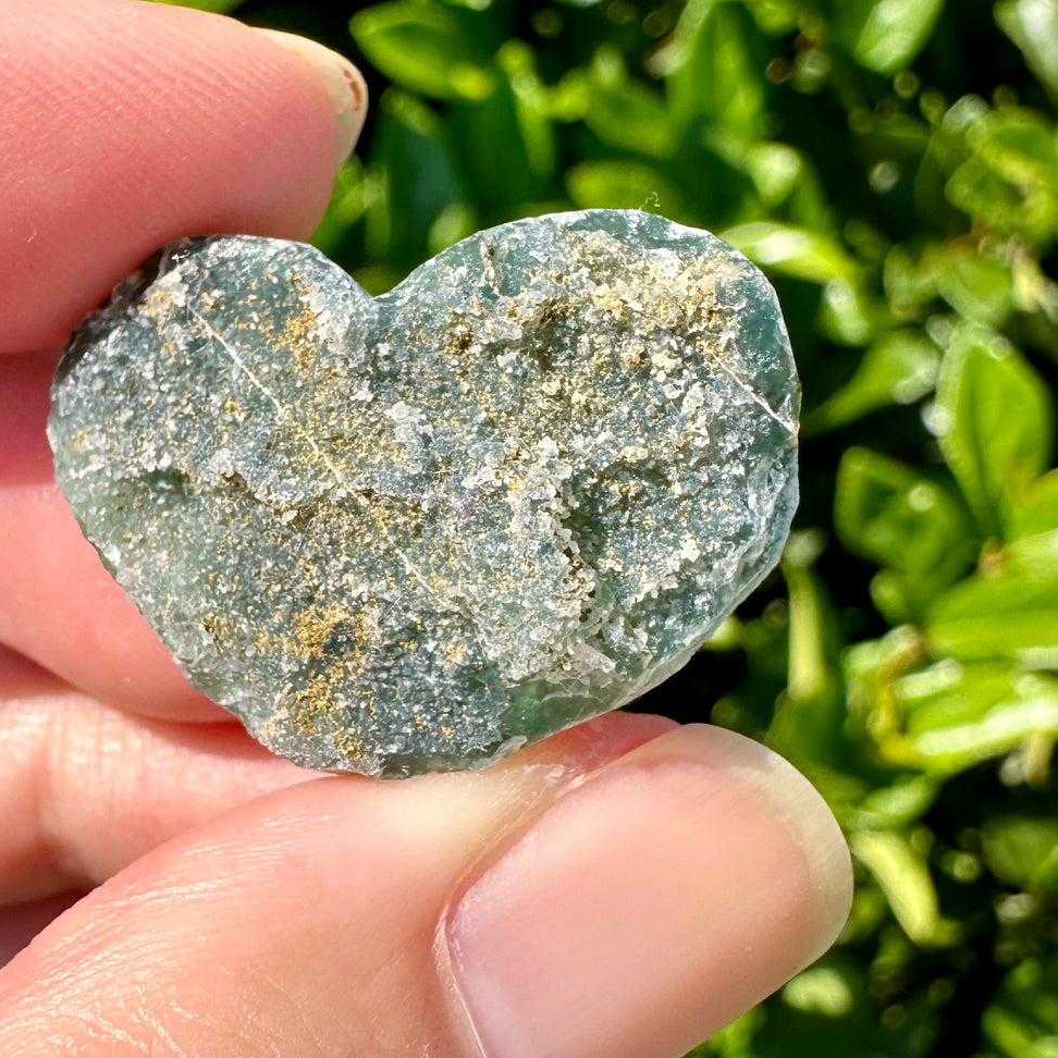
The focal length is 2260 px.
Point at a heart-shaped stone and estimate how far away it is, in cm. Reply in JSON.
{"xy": [431, 475], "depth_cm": 8.8}
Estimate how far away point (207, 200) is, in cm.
9.8
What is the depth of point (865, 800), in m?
0.10
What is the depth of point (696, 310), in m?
0.09
